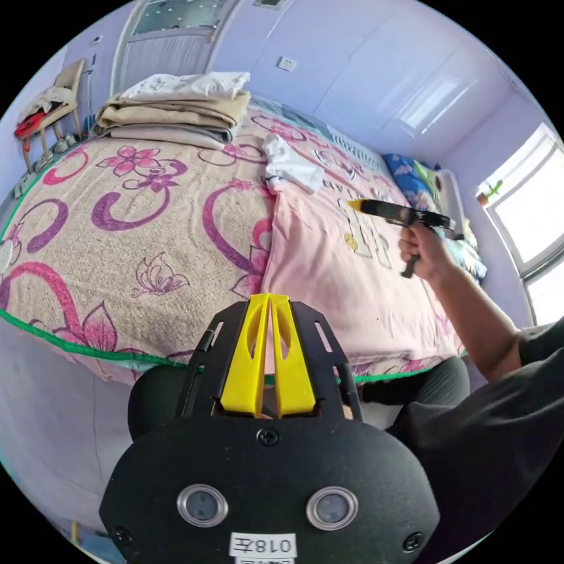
Which would the camera see as farther away: the point at column 312, row 385 or the point at column 339, row 280? Answer: point at column 339, row 280
What distance is the point at column 227, row 198 from the camera at (centimetres)? Answer: 34.6
camera to the point at column 290, row 393 distance pls
In centimetres, please. Answer: 6.3
How far back from the point at column 191, row 200 is the point at column 259, row 168 along the optical axis (centimetres)? Answer: 16.0
Depth estimate for the point at column 149, row 163, please. In centimetres, please. Answer: 30.4
